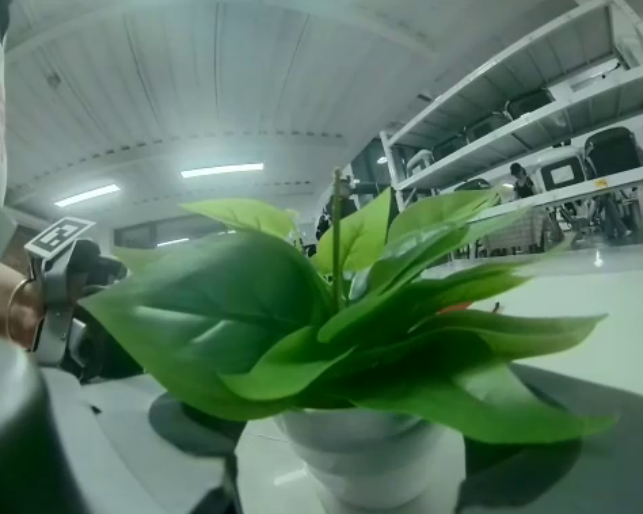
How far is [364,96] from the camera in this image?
2.183 metres

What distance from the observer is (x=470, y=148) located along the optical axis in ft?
3.152

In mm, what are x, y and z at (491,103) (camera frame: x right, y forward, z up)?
(1228, 998, 1180)

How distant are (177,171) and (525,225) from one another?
4995mm

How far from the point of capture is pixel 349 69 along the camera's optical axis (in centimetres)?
173.2

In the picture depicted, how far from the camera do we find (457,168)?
4.143 ft

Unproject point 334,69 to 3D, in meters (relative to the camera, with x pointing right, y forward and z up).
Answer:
(0.067, 1.727, 1.980)

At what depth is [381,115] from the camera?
2.381 m

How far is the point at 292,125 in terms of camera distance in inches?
102.50

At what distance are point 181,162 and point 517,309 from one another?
3864mm

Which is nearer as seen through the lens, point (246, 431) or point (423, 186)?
point (246, 431)

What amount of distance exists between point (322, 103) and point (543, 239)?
309.7cm

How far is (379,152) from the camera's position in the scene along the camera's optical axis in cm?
609.1

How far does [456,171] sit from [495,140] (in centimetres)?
51.5

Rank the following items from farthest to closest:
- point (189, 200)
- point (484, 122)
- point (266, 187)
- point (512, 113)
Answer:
point (266, 187) → point (189, 200) → point (484, 122) → point (512, 113)

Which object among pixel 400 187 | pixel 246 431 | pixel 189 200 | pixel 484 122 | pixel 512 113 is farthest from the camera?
pixel 189 200

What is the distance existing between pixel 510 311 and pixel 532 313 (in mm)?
39

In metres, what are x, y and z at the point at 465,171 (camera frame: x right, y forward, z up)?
(1.148, 1.336, 0.709)

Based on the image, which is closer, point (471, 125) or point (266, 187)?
point (471, 125)

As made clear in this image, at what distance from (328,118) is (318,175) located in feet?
6.206

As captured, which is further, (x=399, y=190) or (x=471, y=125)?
(x=399, y=190)

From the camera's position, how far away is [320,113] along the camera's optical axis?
7.986 feet

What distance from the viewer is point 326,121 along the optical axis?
2.626 m
